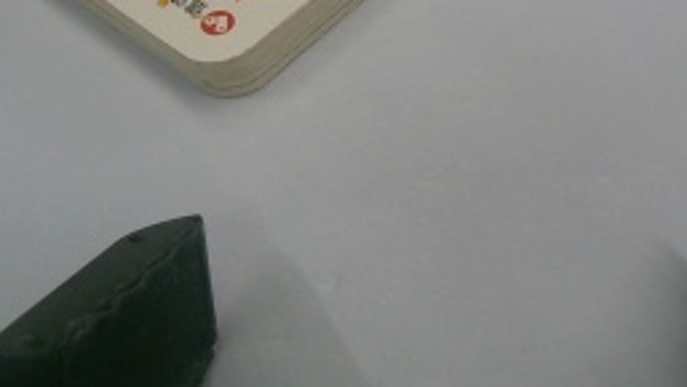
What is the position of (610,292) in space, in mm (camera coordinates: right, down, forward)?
(47, 17, 97)

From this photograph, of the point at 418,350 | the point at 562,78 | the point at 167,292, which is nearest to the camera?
the point at 167,292

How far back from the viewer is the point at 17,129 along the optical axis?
128 millimetres

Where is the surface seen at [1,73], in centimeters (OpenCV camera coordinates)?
(-7.3, -2.6, 13.6)

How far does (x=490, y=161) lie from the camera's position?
4.43 inches

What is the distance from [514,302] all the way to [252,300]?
46 mm

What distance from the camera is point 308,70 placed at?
5.05 inches

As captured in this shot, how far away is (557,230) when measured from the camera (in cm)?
10.4

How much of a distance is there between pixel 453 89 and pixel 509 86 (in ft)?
0.040

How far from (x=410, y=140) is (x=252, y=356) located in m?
0.051

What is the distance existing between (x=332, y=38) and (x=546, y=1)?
0.051 m

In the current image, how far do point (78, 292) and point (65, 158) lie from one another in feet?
0.210

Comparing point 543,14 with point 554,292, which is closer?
point 554,292

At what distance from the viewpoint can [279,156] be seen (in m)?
0.118

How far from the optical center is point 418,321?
99 mm

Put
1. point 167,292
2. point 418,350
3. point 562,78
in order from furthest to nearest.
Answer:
point 562,78 → point 418,350 → point 167,292

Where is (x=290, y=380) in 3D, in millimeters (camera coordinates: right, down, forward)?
(-8, 31, 96)

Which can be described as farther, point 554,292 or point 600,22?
point 600,22

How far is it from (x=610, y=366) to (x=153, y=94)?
0.104 metres

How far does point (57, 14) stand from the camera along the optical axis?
14.4 cm

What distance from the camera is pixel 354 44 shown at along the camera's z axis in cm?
13.1

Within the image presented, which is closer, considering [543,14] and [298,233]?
[298,233]

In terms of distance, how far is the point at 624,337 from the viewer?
0.305 feet
